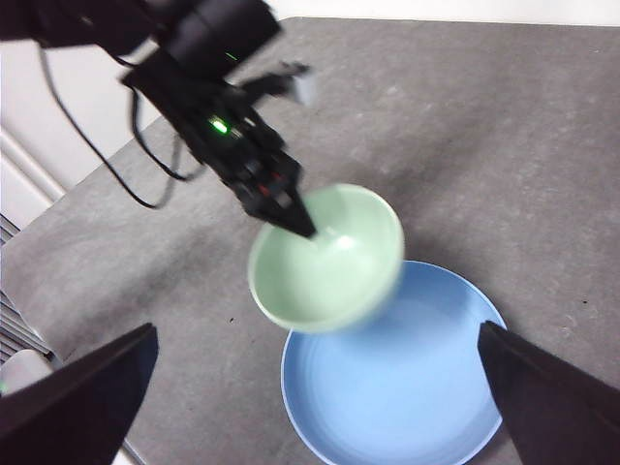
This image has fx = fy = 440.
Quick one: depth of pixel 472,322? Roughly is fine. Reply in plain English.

Approximately 393 mm.

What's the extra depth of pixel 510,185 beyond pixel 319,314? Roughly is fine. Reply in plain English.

Depth difference is 104 mm.

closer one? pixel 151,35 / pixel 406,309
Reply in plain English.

Pixel 151,35 is closer.

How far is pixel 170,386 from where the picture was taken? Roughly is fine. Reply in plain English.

Approximately 452 mm.

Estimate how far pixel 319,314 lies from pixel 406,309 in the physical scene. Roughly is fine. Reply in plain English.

About 96 mm.

